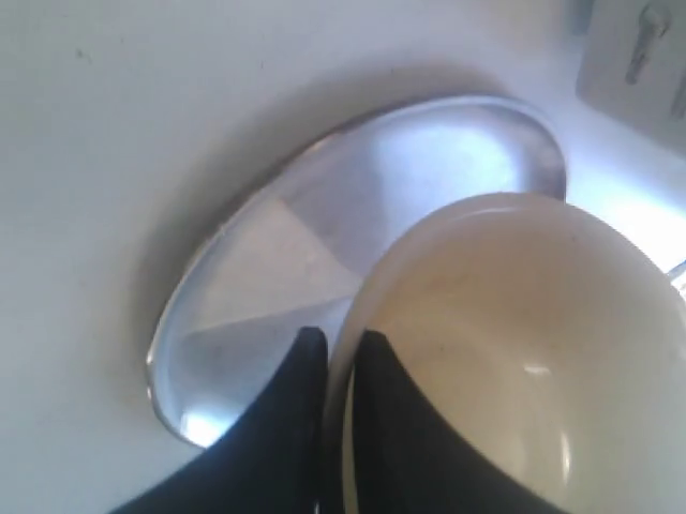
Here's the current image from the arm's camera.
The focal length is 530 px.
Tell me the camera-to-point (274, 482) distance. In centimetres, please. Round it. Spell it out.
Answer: six centimetres
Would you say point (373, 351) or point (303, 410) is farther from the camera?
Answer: point (373, 351)
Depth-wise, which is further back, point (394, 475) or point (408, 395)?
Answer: point (408, 395)
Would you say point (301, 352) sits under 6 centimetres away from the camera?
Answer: no
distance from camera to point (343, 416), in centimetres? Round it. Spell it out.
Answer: ten centimetres
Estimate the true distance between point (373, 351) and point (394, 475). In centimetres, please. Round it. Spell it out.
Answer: four centimetres
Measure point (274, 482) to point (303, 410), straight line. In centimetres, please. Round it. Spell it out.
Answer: two centimetres
